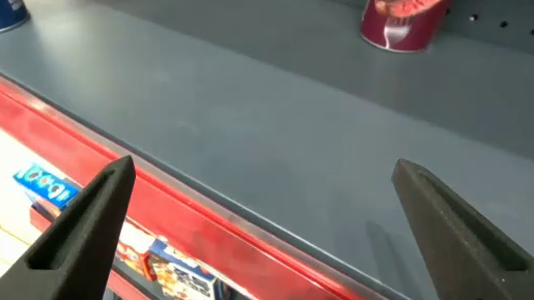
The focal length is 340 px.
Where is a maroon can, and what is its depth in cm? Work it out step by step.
Location: (403, 15)
Edge pixels: (362, 22), (441, 22)
Apparent span = 441 - 362 = 79 px
True span ~ 7.0 cm
Depth = focal length * true span / apparent span = 340 * 7.0 / 79 = 30.1 cm
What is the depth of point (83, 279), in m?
0.083
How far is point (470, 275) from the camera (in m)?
0.083
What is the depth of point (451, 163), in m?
0.252
